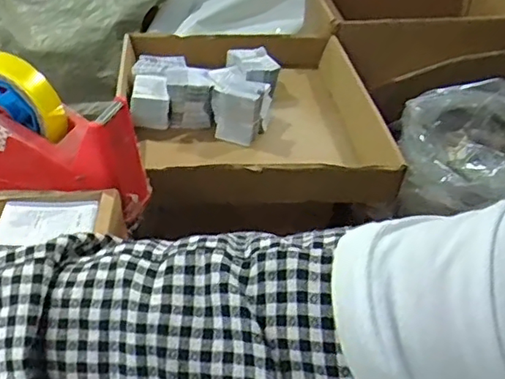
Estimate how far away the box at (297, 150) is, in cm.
85.4
